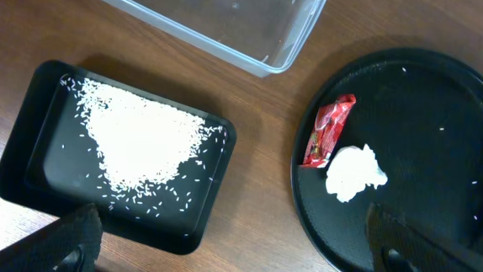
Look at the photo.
1. To drag the red snack wrapper toward the middle of the image, which side of it do you hold, left or right?
left
2. Bucketing x into two bins where bin 0 is the left half, which does the red snack wrapper fall in, column 0 or column 1?
column 1
